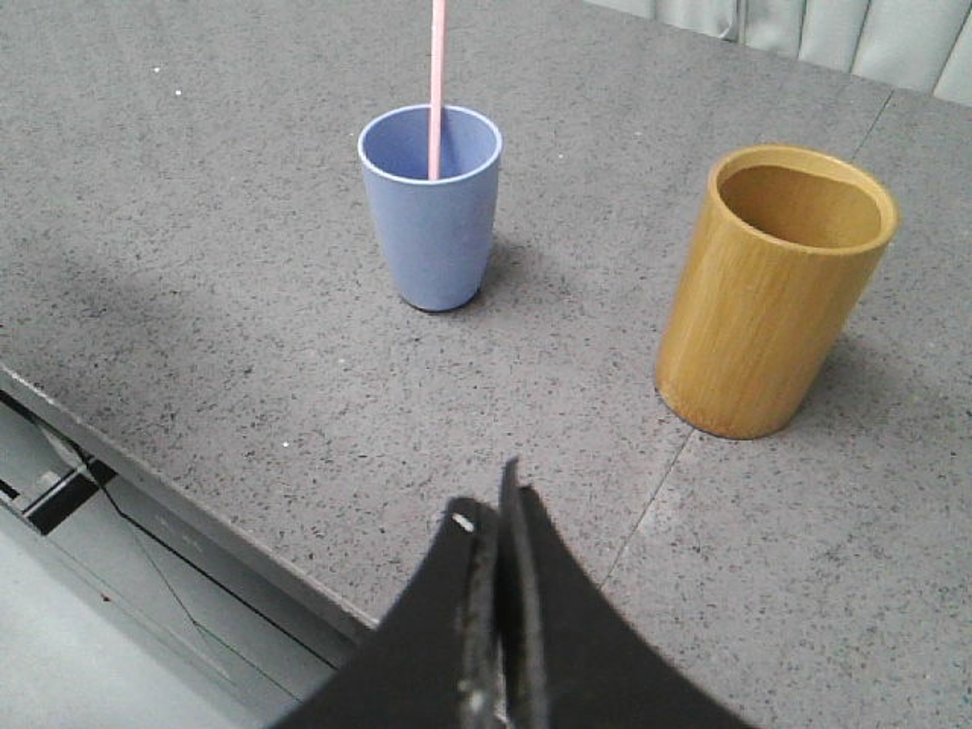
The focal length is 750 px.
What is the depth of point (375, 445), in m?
0.398
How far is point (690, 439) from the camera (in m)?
0.403
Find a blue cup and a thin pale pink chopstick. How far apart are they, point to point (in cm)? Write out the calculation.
Blue cup: pixel (433, 224), depth ~ 40.2 cm
Thin pale pink chopstick: pixel (441, 61), depth ~ 41.8 cm
Offset in the image plane ~ 9.3 cm
Depth offset = 41.8 - 40.2 = 1.6 cm
Straight-line distance = sqrt(offset in the image plane**2 + depth offset**2) = sqrt(9.3**2 + 1.6**2) = 9.4 cm
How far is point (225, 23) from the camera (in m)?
0.740
